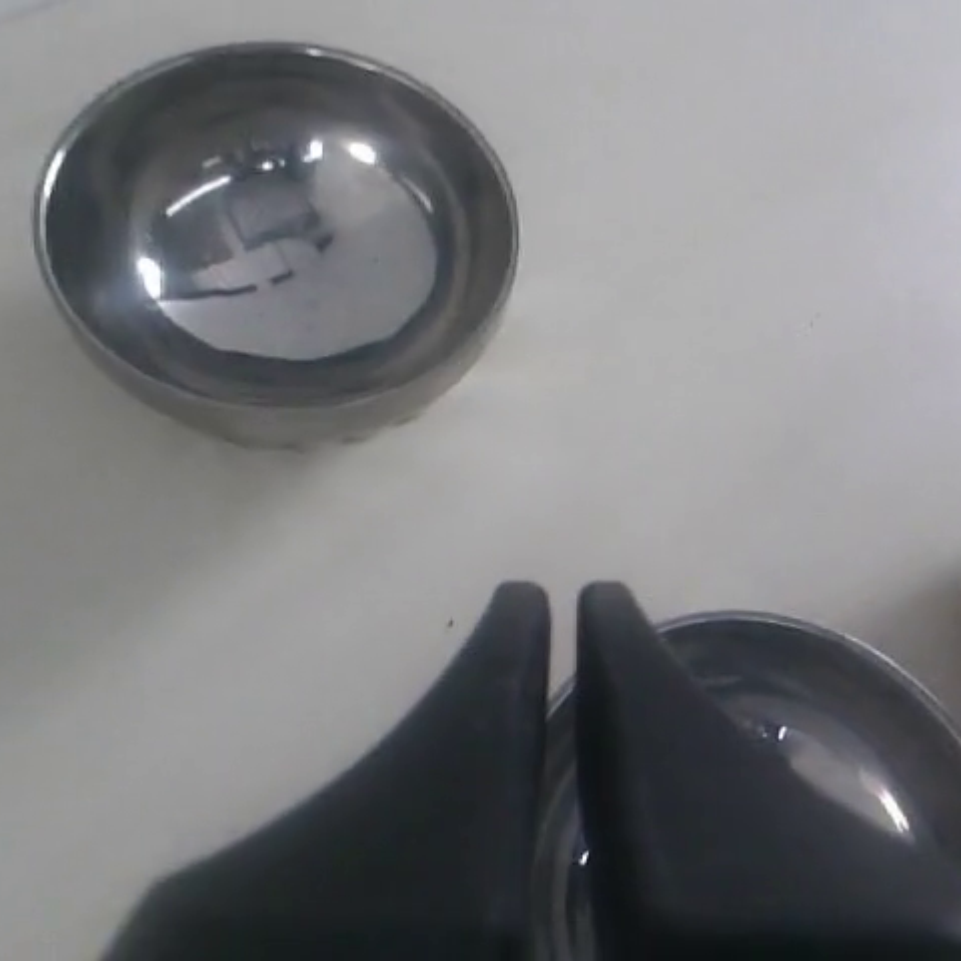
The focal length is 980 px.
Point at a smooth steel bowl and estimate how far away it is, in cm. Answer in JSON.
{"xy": [275, 225], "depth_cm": 36.2}
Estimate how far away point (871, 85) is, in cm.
48.8
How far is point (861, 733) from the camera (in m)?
0.29
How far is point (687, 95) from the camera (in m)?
0.47
